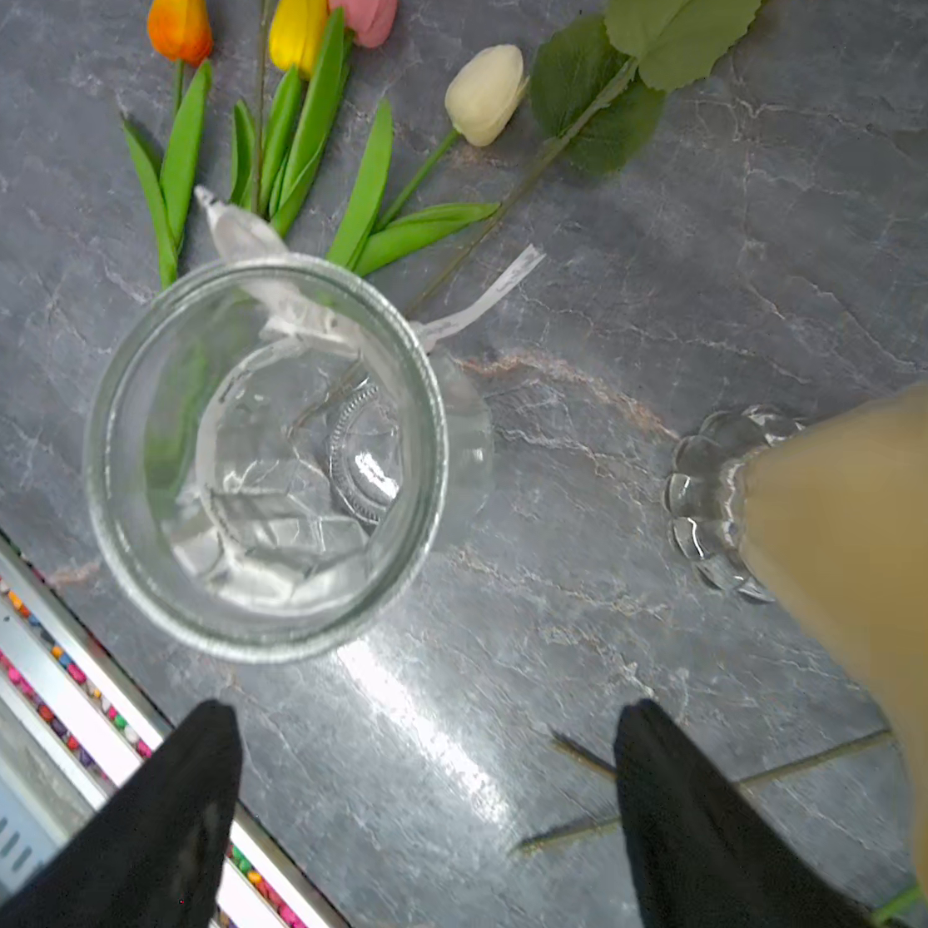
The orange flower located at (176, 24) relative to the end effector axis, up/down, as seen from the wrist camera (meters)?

up 0.133

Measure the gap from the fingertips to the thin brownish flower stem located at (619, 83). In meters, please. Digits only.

0.295

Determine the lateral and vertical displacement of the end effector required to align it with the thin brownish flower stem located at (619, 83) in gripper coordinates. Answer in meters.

right 0.097 / up 0.102

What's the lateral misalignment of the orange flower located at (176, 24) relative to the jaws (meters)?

left 0.143

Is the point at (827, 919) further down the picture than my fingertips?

yes

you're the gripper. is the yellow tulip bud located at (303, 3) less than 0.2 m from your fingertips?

no

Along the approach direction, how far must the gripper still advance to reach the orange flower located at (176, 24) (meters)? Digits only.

0.314

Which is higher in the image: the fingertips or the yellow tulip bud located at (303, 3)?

the yellow tulip bud located at (303, 3)

